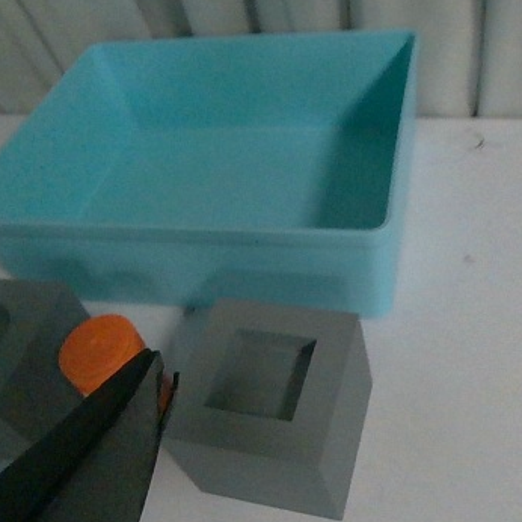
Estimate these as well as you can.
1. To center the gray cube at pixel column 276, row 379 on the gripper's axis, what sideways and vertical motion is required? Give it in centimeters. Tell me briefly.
Shift 3.9 cm left and 17.0 cm down.
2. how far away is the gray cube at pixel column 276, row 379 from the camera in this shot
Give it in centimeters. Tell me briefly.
It's 32.9 cm away.
